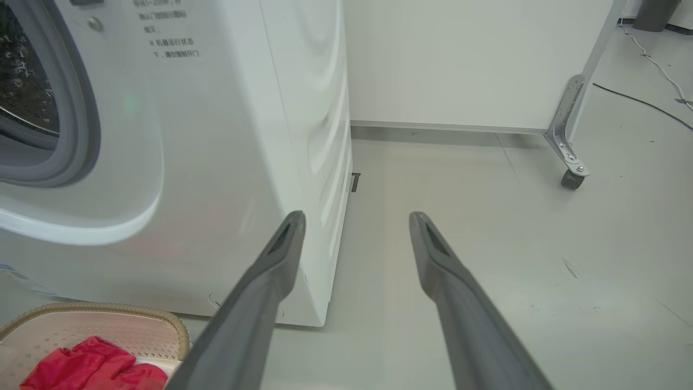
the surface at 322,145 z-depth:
34.6cm
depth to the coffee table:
not in view
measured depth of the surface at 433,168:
73.2cm
